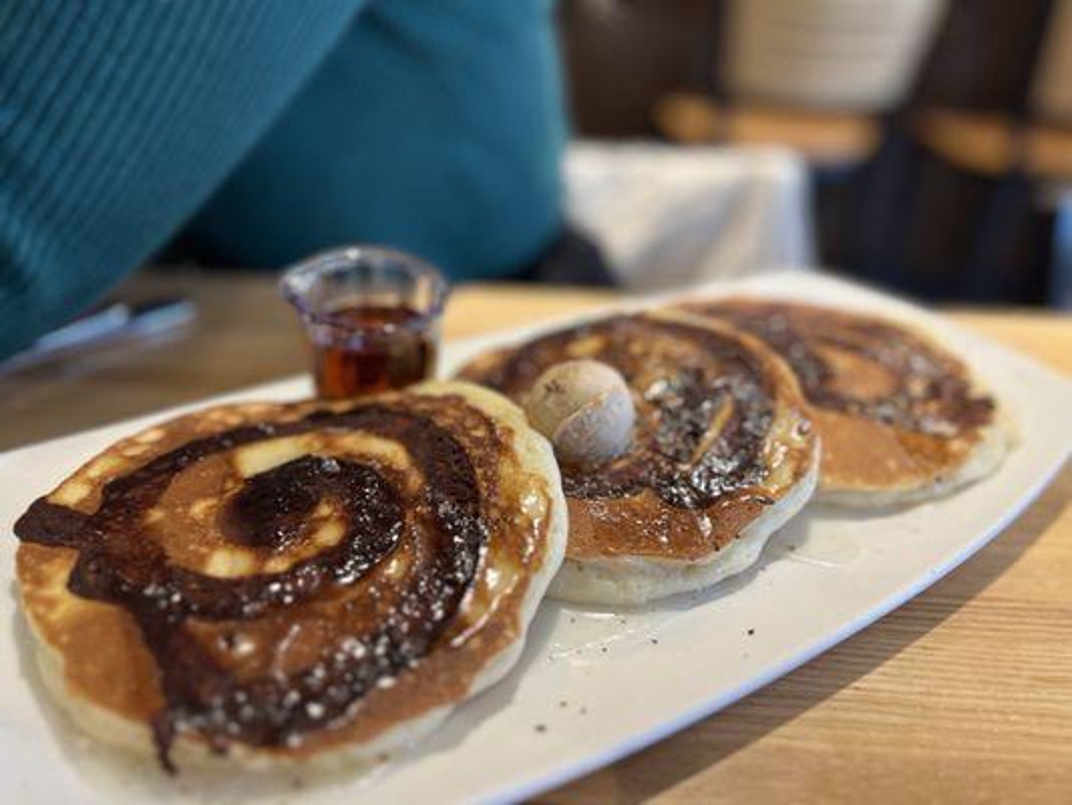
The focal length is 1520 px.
The overall length of the cinnamon swirl pancake @ (294,572) works out to one hundred forty-six millimetres.
The width of the butter scoop @ (582,411) is thirty-three millimetres.
From where the picture was taken, the cinnamon swirl pancake @ (294,572) is about four hundred seven millimetres away.
The butter scoop @ (582,411) is at a depth of four hundred fifty-two millimetres.
